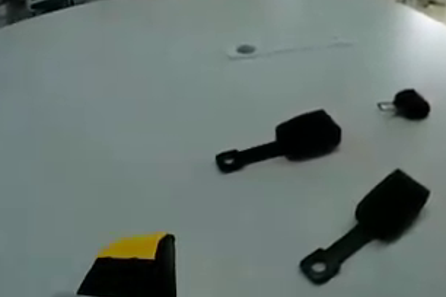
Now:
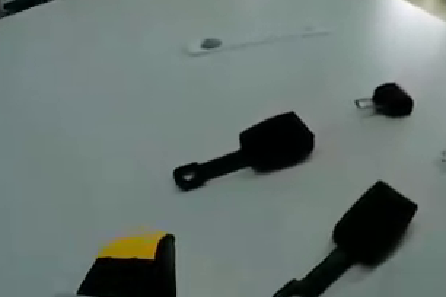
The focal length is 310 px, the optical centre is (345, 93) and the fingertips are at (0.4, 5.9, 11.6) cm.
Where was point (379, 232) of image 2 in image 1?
[394, 211]
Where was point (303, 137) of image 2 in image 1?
[332, 131]
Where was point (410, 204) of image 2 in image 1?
[423, 190]
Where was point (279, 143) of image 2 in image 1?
[309, 135]
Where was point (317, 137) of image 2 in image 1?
[343, 132]
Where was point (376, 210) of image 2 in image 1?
[393, 193]
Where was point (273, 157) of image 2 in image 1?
[304, 148]
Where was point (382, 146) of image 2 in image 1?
[401, 143]
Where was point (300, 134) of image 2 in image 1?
[329, 129]
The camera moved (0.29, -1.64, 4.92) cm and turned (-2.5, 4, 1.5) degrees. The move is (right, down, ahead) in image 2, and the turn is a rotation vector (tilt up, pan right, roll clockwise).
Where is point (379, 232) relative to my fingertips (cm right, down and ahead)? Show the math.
Match in image 1: (394, 211)
Lens distortion: too large to triangulate
Depth ≈ 24.3 cm
Right of the camera ≈ 2.8 cm
Down from the camera ≈ 11.8 cm
From the fingertips = (right, down, depth) − fingertips = (2.8, 11.8, 24.3) − (0.4, 5.9, 11.6) = (2.4, 5.9, 12.7) cm
Is that point where the fingertips would close? no
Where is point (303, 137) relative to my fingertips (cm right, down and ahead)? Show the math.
Match in image 1: (332, 131)
Lens distortion: small
Corrected for the turn = (332, 131) rotated by (2.5, -4, -1.5) degrees = (311, 118)
Disparity in y = 118 − 137 = -19 px
Pixels from centre = 118 − 93 = 25 px
Depth = (focal length × move down − pixels from centre × move ahead) / disparity = (310 × (-1.64) − 25 × 4.92) / (-19) = (-508.4 − 123) / (-19) = -631.4 / (-19) = 33.2 cm
Right of the camera = (x − centre x) × depth / focal length = (303 − 345) × 33.2 / 310 = -4.5 cm
Down from the camera = (y − centre y) × depth / focal length = (137 − 93) × 33.2 / 310 = 4.7 cm
From the fingertips = (right, down, depth) − fingertips = (-4.5, 4.7, 33.2) − (0.4, 5.9, 11.6) = (-4.9, -1.2, 21.6) cm
Is that point where the fingertips would close? no
